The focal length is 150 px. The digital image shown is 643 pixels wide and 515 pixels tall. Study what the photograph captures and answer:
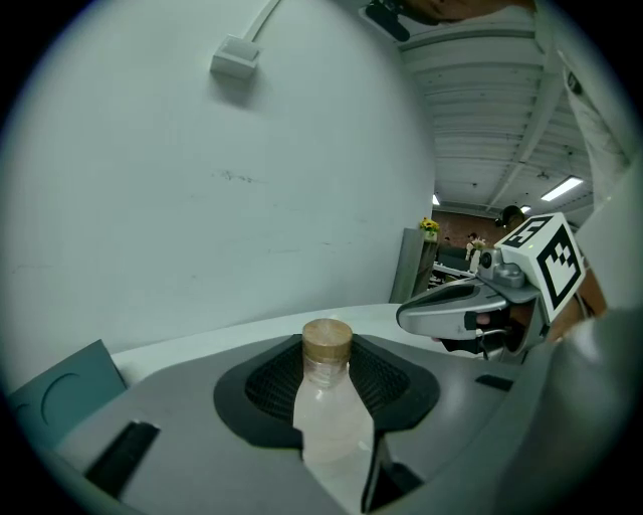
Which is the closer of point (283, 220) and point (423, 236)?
point (283, 220)

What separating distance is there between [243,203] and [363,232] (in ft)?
1.453

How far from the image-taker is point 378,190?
1.972 ft

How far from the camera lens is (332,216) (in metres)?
0.448

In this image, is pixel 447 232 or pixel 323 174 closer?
pixel 323 174

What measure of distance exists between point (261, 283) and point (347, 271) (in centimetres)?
32.4

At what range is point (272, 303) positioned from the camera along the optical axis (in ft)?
1.205

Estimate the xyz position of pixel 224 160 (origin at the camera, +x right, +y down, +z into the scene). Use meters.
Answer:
(-0.184, -0.185, 0.225)

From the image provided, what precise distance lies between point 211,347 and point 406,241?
3.544ft

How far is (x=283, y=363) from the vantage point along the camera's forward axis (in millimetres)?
72

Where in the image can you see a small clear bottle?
(329, 416)

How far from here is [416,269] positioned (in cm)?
89.4

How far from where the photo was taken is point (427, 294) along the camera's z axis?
145 millimetres

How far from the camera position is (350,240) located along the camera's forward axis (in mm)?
535

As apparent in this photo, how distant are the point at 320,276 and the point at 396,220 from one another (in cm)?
59.8

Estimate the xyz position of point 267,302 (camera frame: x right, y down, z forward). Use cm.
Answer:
(-13.7, 10.8, 35.6)

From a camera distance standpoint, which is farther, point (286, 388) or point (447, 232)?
point (447, 232)

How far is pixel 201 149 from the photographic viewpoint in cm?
19.1
